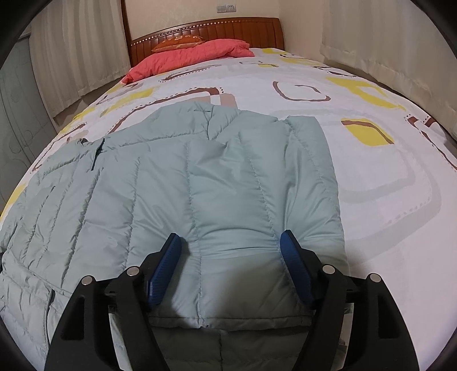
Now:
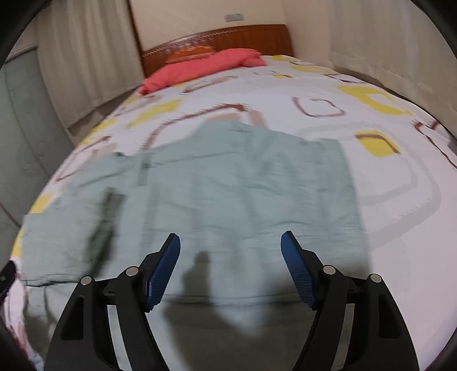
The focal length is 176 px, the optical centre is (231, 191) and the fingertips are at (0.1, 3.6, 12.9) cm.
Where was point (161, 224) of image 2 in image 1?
[94, 214]
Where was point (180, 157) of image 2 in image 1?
[134, 141]
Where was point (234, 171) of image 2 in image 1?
[183, 155]
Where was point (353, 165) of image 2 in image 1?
[337, 152]
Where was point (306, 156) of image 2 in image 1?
[275, 137]
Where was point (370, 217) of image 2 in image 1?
[359, 218]
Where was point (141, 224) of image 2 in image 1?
[78, 214]
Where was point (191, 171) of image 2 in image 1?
[138, 154]
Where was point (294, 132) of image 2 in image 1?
[266, 113]
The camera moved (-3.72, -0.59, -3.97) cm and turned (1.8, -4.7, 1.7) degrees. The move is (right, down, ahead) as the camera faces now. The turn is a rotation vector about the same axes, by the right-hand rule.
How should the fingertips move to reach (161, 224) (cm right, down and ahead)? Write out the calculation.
Same point in image 1: (94, 214)
Lens distortion: too large to triangulate
Depth ≈ 16.5 cm
Right of the camera ≈ -7.0 cm
Down from the camera ≈ 3.3 cm
Offset = (right, down, depth) − fingertips = (-7.0, 3.3, 16.5) − (0.1, 3.6, 12.9) = (-7.1, -0.3, 3.6) cm
Would the fingertips close on that exact spot? no
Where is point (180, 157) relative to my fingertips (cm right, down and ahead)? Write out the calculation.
Same point in image 1: (134, 141)
Lens distortion: too large to triangulate
Depth ≈ 23.9 cm
Right of the camera ≈ -7.2 cm
Down from the camera ≈ -4.8 cm
Offset = (right, down, depth) − fingertips = (-7.2, -4.8, 23.9) − (0.1, 3.6, 12.9) = (-7.3, -8.4, 11.0) cm
Would the fingertips close on that exact spot? no
